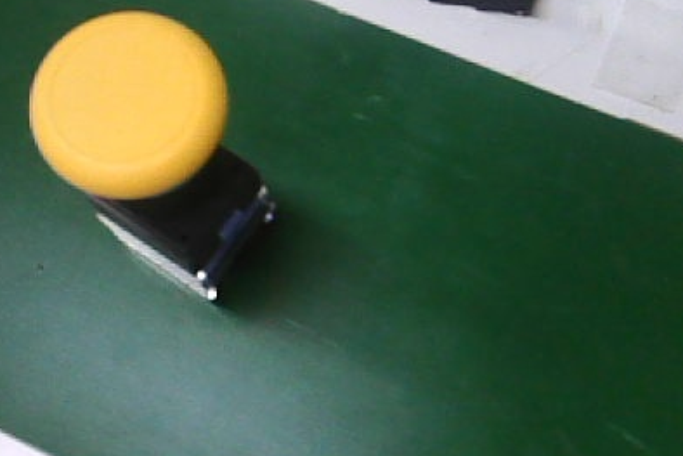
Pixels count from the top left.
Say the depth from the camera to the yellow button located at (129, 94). Around 15.5 cm
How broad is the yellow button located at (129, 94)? Around 3.6 cm
